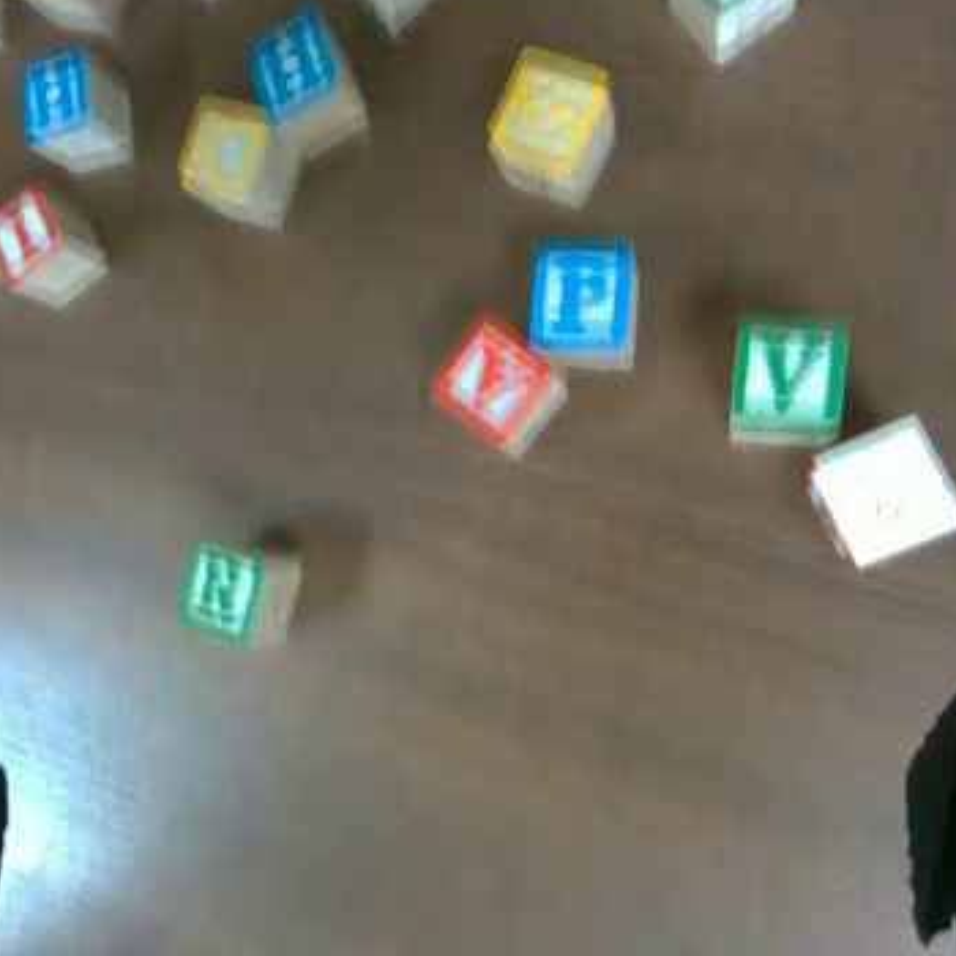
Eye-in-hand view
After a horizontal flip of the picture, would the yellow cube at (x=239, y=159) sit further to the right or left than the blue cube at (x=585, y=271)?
Right
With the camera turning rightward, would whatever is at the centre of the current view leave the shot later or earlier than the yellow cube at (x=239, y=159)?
Later
